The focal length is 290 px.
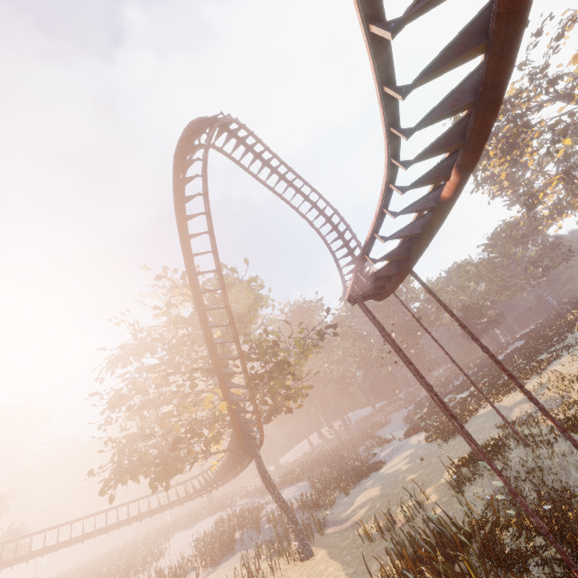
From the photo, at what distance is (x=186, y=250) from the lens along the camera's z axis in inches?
534

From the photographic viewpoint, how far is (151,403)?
17.1m

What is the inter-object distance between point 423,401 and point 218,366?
4506 centimetres

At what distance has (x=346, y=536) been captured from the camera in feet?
55.4

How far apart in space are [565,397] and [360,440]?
1363 inches

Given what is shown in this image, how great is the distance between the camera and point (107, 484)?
1538cm

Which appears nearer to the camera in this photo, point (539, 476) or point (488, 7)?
point (488, 7)

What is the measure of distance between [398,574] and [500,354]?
45.4m

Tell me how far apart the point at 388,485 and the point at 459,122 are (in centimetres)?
2355

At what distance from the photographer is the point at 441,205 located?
6438mm

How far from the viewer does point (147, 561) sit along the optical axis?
93.8 ft

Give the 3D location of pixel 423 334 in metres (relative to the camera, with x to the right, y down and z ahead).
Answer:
(29.64, 10.08, 63.88)

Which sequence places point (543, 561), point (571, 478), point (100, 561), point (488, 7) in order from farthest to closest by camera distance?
1. point (100, 561)
2. point (571, 478)
3. point (543, 561)
4. point (488, 7)

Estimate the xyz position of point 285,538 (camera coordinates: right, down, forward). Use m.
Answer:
(-0.22, 17.04, 19.72)

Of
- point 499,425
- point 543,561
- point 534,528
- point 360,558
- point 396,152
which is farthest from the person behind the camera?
point 499,425

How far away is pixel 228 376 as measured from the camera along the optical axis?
15.8 m

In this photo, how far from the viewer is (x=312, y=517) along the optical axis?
70.0 ft

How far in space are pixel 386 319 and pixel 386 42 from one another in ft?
234

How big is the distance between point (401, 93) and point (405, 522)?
1829cm

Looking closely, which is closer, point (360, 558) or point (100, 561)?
point (360, 558)

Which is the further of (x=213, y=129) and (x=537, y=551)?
(x=213, y=129)

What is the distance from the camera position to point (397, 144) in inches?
204

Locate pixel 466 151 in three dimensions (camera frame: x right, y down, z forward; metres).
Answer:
(3.14, -2.43, 5.11)
